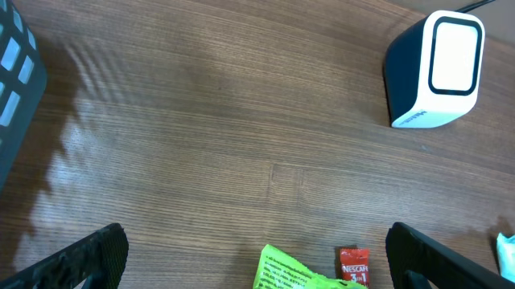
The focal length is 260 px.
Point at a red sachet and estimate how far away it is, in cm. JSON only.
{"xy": [352, 257], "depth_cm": 28.9}
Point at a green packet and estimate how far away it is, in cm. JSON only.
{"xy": [283, 274], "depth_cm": 24.6}
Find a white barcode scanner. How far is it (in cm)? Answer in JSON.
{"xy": [433, 59], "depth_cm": 29.0}
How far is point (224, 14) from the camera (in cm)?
32.3
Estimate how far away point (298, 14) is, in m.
0.352
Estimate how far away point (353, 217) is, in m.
0.307
